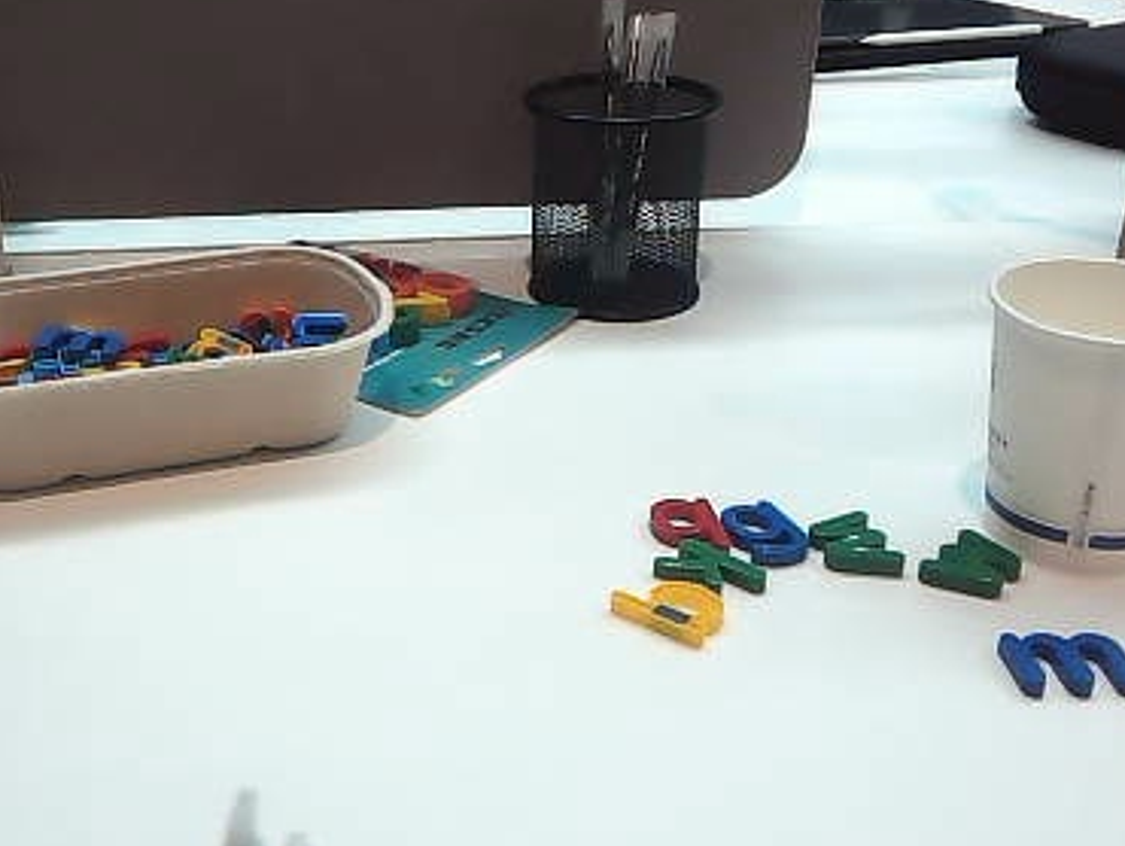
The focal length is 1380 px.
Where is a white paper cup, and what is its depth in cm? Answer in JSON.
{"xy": [1108, 351], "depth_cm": 40.5}
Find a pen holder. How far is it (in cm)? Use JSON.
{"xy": [615, 159], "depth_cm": 61.9}
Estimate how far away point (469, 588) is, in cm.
44.1
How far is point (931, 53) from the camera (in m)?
1.123
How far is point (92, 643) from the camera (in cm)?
41.7
